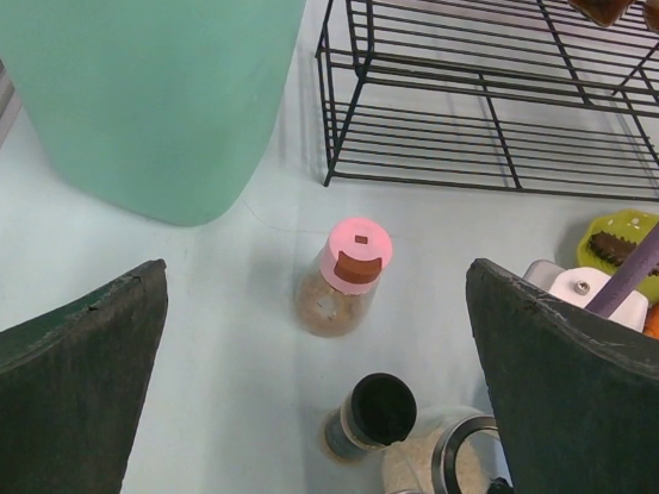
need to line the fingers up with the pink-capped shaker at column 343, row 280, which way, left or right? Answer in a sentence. The lateral correction needed for the pink-capped shaker at column 343, row 280 is to the right.
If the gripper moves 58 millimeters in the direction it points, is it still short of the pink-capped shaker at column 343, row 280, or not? yes
